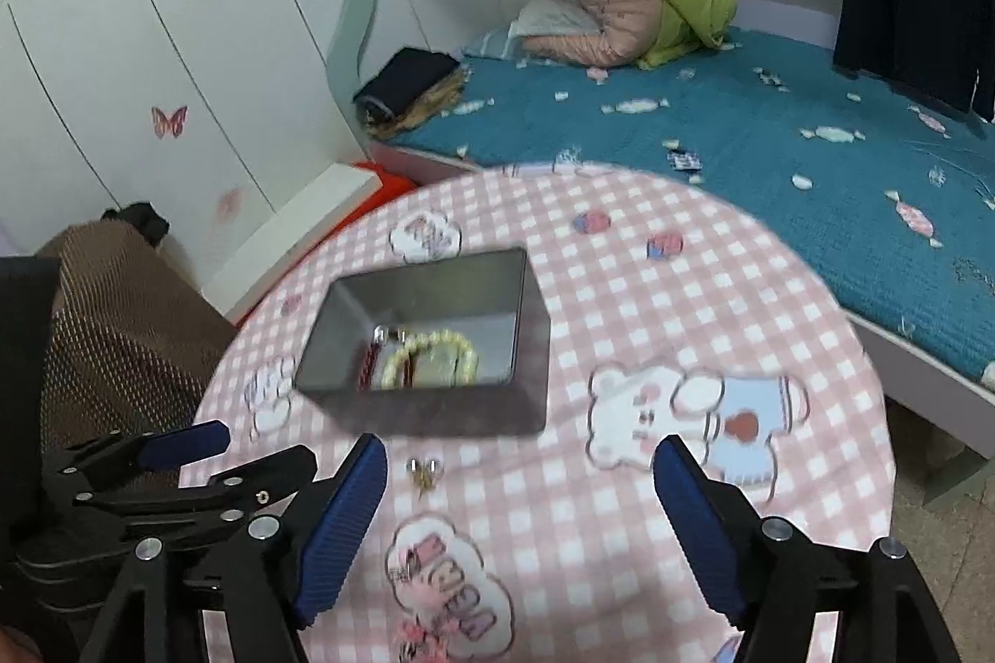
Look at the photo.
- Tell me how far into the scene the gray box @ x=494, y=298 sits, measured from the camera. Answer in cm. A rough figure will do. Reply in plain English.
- Approximately 30 centimetres.
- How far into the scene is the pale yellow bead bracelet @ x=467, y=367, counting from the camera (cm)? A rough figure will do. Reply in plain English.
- Depth: 29 centimetres.
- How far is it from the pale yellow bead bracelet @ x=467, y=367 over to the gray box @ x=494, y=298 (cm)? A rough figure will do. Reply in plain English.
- 5 centimetres
